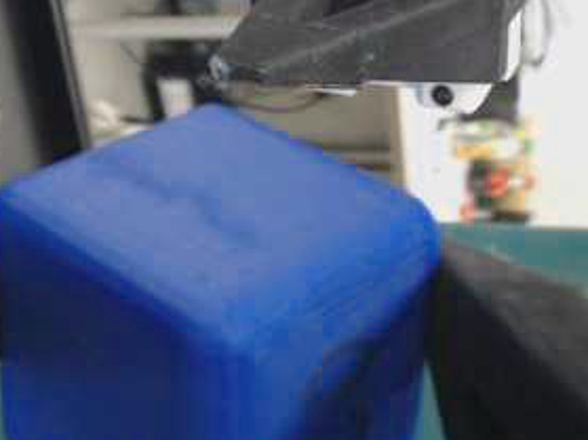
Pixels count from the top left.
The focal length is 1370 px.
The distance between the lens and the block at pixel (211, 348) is 0.129 m.
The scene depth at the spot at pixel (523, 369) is 0.119 m.
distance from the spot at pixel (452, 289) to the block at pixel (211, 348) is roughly 0.027 m
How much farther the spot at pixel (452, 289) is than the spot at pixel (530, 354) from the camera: 0.025 m.
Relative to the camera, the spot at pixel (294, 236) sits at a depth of 0.143 m.
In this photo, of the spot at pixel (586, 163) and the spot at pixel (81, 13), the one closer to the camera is the spot at pixel (81, 13).
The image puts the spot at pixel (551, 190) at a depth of 2.739 m.
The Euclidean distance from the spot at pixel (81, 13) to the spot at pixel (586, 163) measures 1.102 m.
